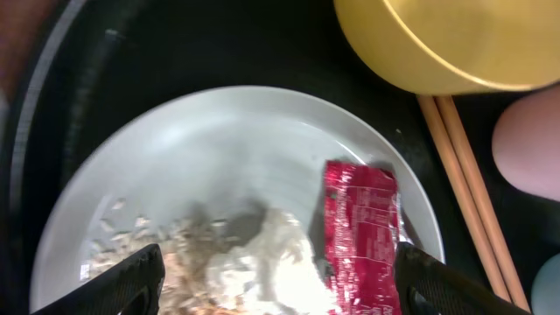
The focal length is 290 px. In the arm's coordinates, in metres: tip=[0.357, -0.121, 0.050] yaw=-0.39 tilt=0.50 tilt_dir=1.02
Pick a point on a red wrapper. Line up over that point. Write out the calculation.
Red wrapper: at (360, 185)
Going straight down, the gripper lands at: (269, 227)
Error right in the picture: about 0.047 m
Error up in the picture: about 0.023 m
Picture right, in the arm's axes = (cos(yaw), sin(yaw)) = (cos(-0.39), sin(-0.39)) = (0.925, -0.380)
Picture up, in the arm's axes = (-sin(yaw), cos(yaw)) = (0.380, 0.925)
Move = error right * picture right + error up * picture up = 0.047 * (0.925, -0.380) + 0.023 * (0.380, 0.925) = (0.052, 0.003) m
Target = tip + move = (0.357, -0.121) + (0.052, 0.003) = (0.409, -0.118) m
Distance to move = sqrt(0.052^2 + 0.003^2) = 0.052 m
Lined up before moving (within 0.02 m)? 0.052 >= 0.02, so no
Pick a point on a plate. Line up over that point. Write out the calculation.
Plate: at (219, 157)
Going straight down, the gripper lands at: (269, 227)
Error right in the picture: about -0.027 m
Error up in the picture: about 0.036 m
Picture right, in the arm's axes = (cos(yaw), sin(yaw)) = (cos(-0.39), sin(-0.39)) = (0.925, -0.380)
Picture up, in the arm's axes = (-sin(yaw), cos(yaw)) = (0.380, 0.925)
Move = error right * picture right + error up * picture up = -0.027 * (0.925, -0.380) + 0.036 * (0.380, 0.925) = (-0.011, 0.044) m
Target = tip + move = (0.357, -0.121) + (-0.011, 0.044) = (0.346, -0.077) m
Distance to move = sqrt((-0.011)^2 + 0.044^2) = 0.045 m
Lined up before moving (within 0.02 m)? 0.045 >= 0.02, so no
